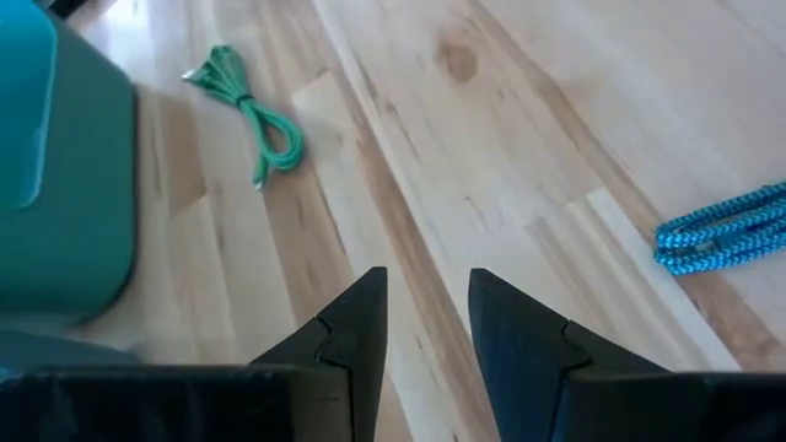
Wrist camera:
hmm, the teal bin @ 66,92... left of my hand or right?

left

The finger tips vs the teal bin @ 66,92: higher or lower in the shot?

lower

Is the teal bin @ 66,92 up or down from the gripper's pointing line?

up

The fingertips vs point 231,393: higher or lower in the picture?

higher

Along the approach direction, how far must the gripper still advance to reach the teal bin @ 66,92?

21 cm

